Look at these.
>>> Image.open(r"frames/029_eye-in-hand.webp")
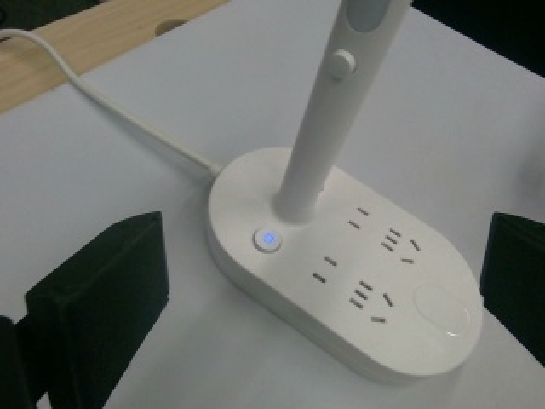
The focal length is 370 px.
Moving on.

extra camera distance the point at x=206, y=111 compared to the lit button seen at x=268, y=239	3.5in.
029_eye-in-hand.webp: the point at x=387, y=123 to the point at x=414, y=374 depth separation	5.7in.
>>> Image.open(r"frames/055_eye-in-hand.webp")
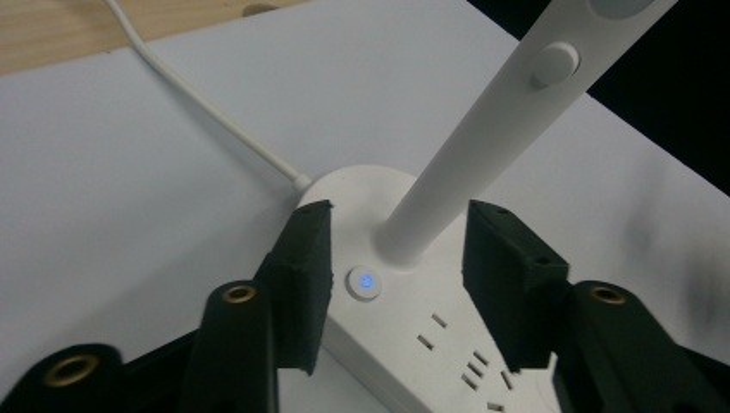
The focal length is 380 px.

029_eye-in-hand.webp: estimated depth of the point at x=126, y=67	12.2in.
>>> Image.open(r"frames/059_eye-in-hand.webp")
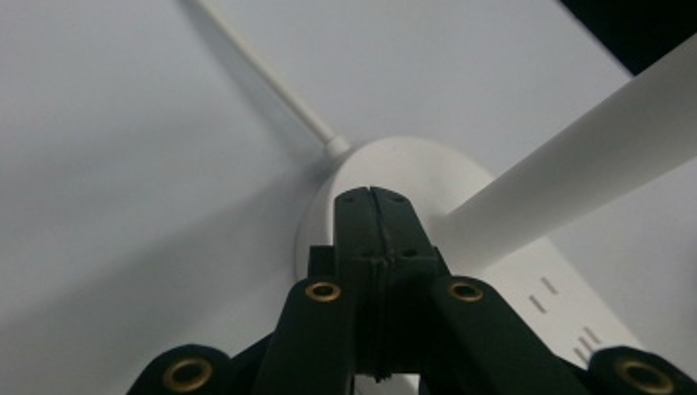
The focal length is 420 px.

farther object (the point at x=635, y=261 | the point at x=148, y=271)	The point at x=635, y=261.
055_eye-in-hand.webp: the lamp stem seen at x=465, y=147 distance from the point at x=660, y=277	10.8in.
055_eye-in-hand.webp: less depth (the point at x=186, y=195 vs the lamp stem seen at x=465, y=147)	The lamp stem seen at x=465, y=147.
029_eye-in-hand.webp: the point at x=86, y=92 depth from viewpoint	11.1in.
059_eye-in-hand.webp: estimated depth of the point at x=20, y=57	5.6in.
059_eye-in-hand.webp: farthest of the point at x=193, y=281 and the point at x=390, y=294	The point at x=193, y=281.
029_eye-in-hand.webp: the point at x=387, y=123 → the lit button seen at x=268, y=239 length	7.3in.
